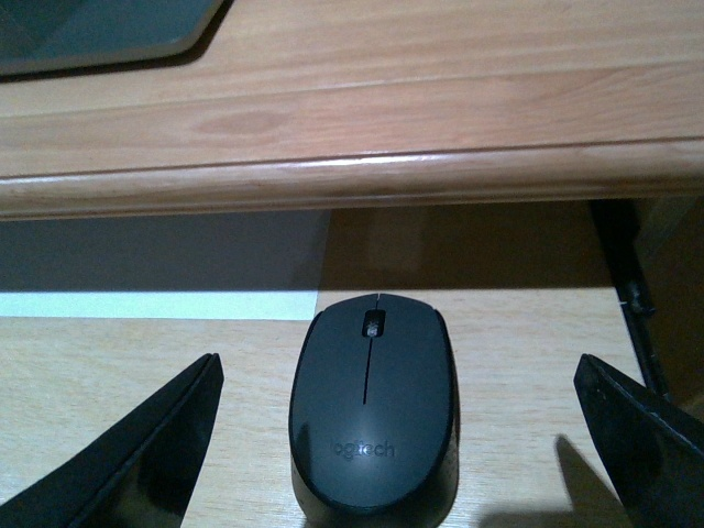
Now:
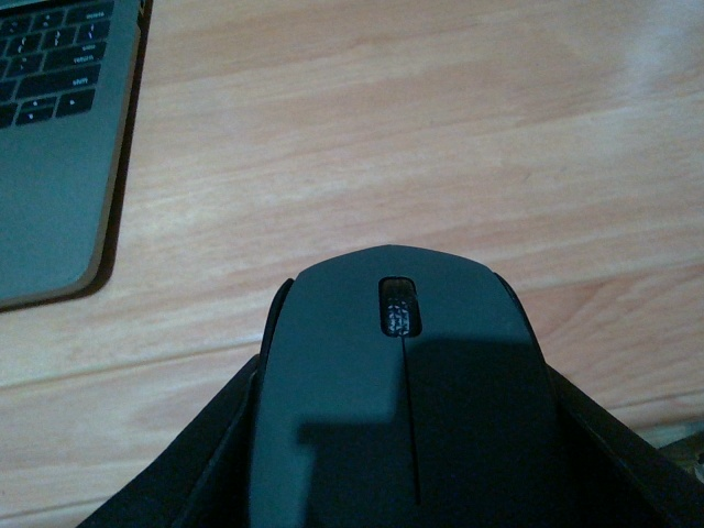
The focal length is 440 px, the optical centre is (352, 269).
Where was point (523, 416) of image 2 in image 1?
on the gripper
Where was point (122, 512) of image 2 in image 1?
on the gripper
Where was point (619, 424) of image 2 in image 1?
on the gripper
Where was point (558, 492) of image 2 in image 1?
on the gripper
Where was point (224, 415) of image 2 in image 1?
on the gripper
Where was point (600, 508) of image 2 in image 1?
on the gripper
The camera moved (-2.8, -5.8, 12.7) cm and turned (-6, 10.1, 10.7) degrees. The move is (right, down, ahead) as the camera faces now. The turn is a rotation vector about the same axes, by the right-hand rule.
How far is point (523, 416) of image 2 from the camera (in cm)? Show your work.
Same point in image 1: it moves with the camera, so can't triangulate
Depth ≈ 7.5 cm
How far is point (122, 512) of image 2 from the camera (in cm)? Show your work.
Same point in image 1: it moves with the camera, so can't triangulate
Depth ≈ 5.8 cm
